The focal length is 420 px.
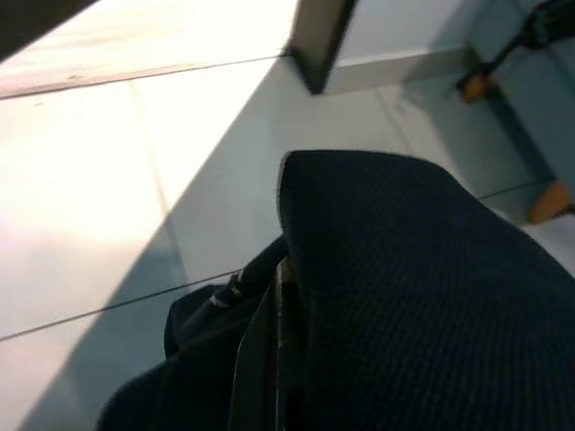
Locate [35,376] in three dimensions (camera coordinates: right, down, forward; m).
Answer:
(-0.419, 0.267, 0.692)

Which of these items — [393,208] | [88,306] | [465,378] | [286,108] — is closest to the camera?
[465,378]

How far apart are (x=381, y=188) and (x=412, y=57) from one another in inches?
40.00

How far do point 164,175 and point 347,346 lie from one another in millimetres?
843

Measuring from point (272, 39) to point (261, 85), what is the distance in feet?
0.563

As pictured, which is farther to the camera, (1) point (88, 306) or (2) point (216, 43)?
(2) point (216, 43)

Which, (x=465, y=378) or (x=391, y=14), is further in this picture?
(x=391, y=14)

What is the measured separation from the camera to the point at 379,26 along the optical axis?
34.33 inches

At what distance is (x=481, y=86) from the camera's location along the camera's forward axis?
1.023 metres

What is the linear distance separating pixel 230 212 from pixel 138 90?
0.361m

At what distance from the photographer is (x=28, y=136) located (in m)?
0.846

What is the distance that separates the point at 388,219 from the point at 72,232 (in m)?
0.819

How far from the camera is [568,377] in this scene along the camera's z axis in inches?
2.62

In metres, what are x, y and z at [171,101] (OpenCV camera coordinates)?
(-0.260, -0.256, 0.934)

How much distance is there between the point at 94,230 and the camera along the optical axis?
0.795m

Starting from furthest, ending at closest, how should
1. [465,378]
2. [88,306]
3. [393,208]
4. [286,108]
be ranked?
[286,108]
[88,306]
[393,208]
[465,378]

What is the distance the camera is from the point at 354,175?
0.103m

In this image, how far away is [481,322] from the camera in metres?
0.070

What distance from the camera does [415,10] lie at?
0.866m

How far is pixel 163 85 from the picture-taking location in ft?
3.115

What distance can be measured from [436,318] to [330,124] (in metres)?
0.950

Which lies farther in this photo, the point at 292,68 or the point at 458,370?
the point at 292,68

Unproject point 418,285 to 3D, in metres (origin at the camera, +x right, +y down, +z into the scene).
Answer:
(0.023, 0.012, 0.074)
